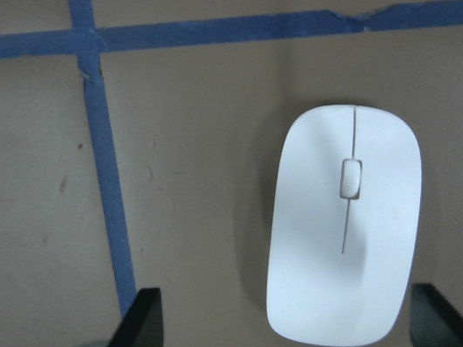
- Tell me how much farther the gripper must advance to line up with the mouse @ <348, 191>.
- 0.6 centimeters
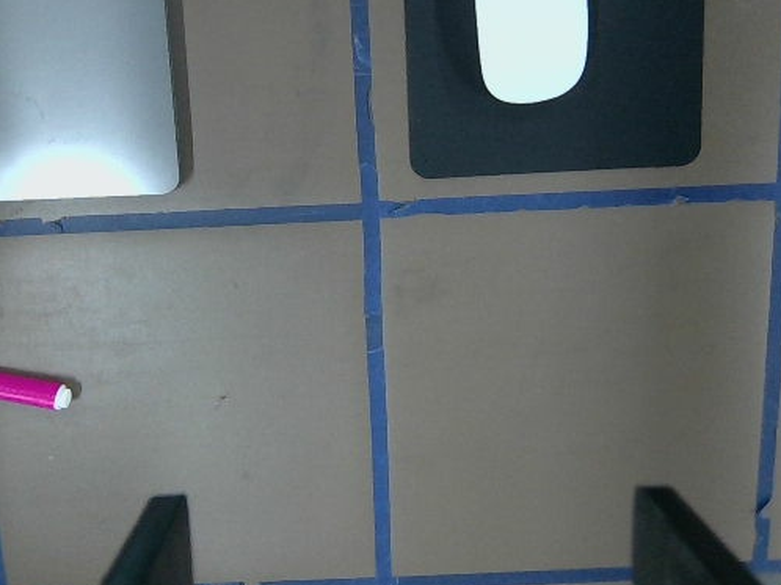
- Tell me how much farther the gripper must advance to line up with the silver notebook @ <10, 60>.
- 25.5 centimeters
